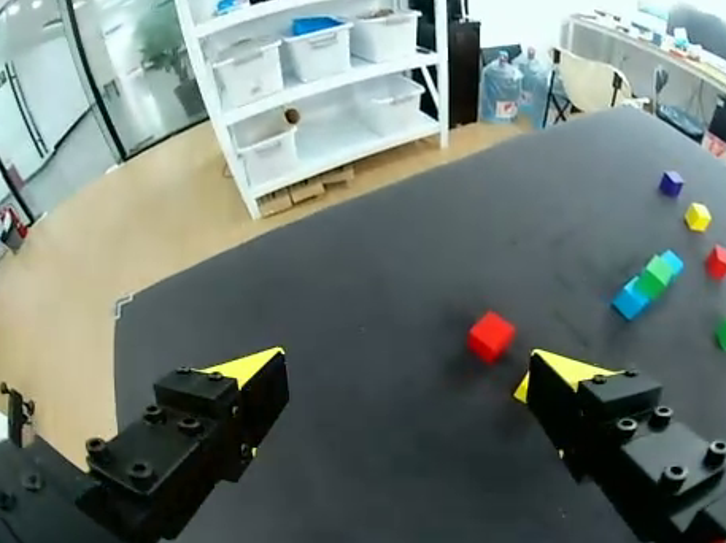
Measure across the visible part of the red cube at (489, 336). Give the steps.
True span ≈ 3.8 cm
Endpoints: (476, 353), (504, 320)
Span in pixels = √((504 - 476)² + (353 - 320)²) = 43 px
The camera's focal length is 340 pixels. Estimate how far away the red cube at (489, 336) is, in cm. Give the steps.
Depth = focal length · true span / span in pixels = 340 · 3.8 / 43 = 30.0 cm
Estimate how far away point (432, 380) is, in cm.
27.7
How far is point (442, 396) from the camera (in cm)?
26.5
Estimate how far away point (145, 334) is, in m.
0.303
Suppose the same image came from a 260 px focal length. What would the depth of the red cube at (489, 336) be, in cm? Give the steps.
Depth = focal length · true span / span in pixels = 260 · 3.8 / 43 = 23.0 cm
